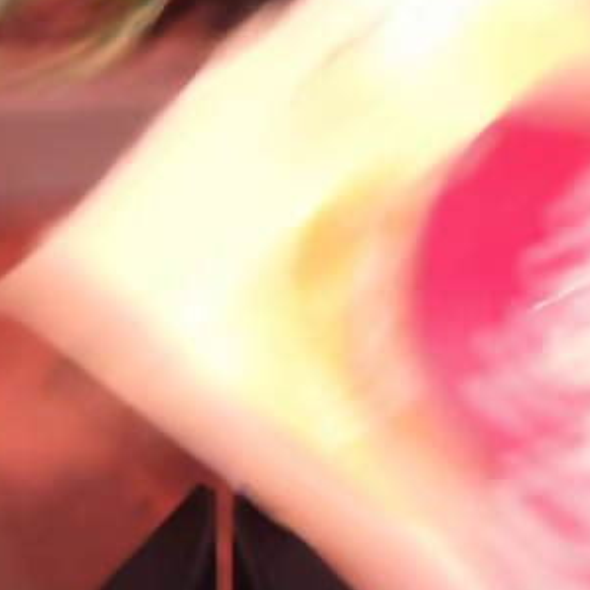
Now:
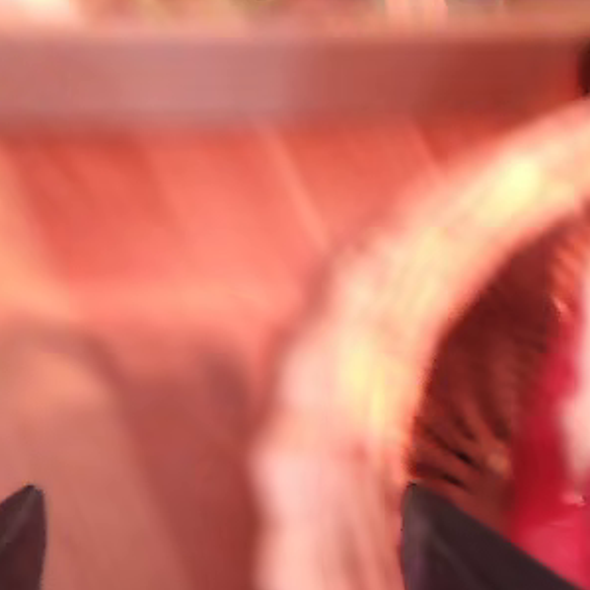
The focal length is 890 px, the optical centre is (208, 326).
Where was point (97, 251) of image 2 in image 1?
out of view
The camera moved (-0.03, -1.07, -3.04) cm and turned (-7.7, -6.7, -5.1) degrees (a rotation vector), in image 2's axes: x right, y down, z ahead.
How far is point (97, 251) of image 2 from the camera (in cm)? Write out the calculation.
Same point in image 1: out of view, so can't triangulate
Estimated depth ≈ 31.8 cm
